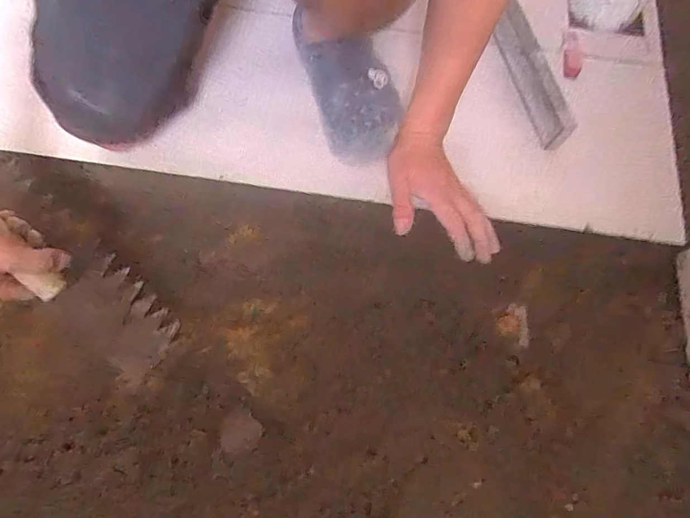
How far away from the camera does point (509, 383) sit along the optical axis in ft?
1.805

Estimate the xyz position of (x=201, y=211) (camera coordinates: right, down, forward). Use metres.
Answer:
(-0.207, -0.068, 0.626)

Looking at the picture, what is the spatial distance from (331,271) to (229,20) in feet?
1.249

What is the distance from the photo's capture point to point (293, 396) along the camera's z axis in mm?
574

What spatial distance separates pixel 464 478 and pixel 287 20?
2.064ft

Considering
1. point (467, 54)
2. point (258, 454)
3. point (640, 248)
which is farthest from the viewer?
point (640, 248)

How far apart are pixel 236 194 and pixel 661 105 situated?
24.72 inches

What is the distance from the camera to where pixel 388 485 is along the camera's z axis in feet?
1.583

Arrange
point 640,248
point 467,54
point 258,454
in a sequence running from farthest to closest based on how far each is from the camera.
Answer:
1. point 640,248
2. point 258,454
3. point 467,54

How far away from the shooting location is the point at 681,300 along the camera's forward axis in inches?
22.06

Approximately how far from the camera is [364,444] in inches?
20.65

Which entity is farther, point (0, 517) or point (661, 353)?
point (661, 353)

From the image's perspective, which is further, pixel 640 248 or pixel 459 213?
pixel 640 248

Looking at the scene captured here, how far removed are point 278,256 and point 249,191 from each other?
0.102 m

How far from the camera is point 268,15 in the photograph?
24.45 inches

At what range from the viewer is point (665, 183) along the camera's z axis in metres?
0.588

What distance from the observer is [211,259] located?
0.619 metres

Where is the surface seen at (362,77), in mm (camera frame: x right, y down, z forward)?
(23, -236, 565)

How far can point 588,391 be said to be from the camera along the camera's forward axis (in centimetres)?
57.5

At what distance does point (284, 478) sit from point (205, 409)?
0.133 meters

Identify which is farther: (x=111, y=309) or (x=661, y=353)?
(x=111, y=309)

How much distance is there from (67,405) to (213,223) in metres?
0.302

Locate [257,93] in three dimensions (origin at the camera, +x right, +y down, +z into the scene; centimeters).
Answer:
(-12.5, -23.5, 61.7)
